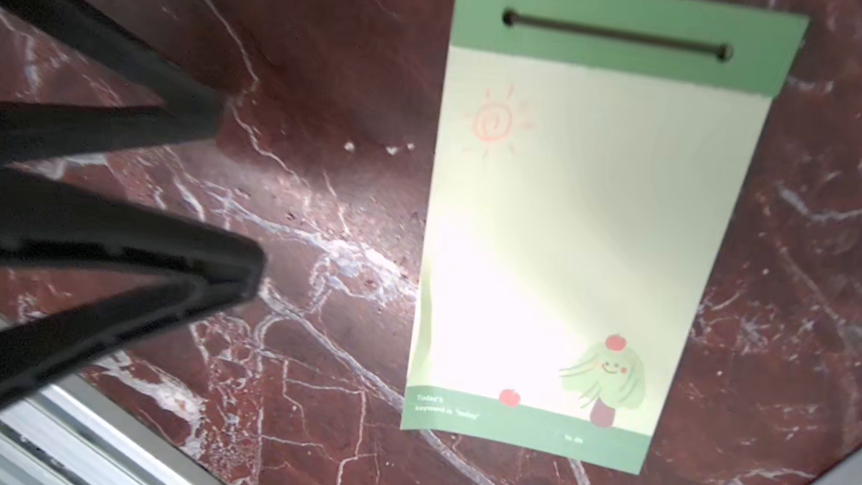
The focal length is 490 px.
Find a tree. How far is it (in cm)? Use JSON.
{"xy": [607, 379], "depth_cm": 17.3}
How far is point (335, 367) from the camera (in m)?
0.20
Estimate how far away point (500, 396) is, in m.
0.18
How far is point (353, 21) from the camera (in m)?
0.16
